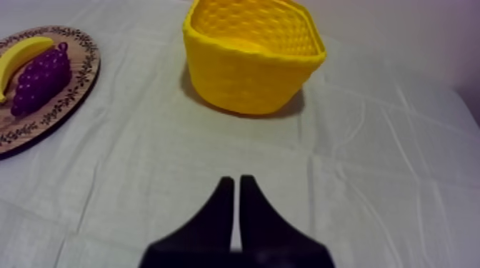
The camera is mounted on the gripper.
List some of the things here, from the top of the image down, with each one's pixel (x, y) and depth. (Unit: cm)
- yellow basket: [244, 56], 28.8 cm
- purple toy grapes: [50, 72], 28.7 cm
- round wooden plate: [17, 135], 25.5 cm

